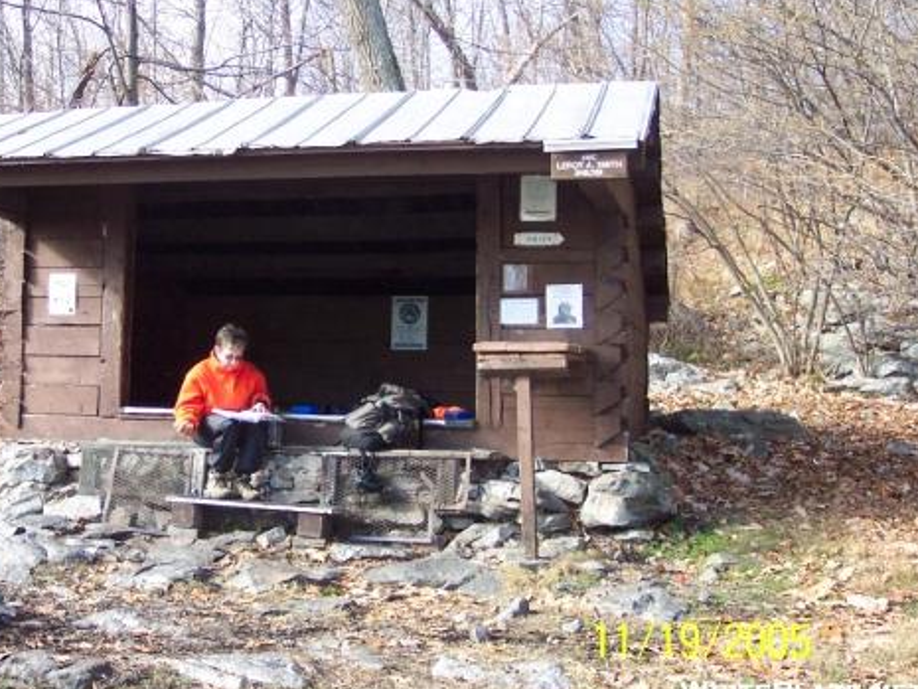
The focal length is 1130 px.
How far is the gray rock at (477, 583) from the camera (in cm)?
684.0
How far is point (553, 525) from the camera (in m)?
7.883
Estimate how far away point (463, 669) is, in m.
5.160
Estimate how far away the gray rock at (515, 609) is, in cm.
621.1
